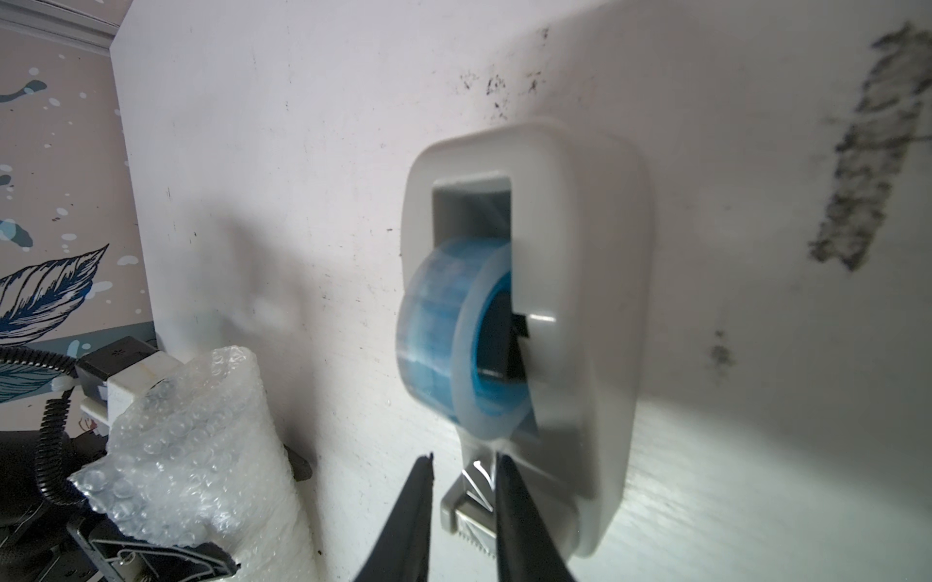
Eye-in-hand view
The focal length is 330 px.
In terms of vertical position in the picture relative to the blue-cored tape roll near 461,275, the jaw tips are further down.
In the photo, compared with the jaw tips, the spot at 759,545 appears lower.
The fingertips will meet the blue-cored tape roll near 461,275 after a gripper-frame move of 0.1 cm left, 5.8 cm up and 0.2 cm forward.
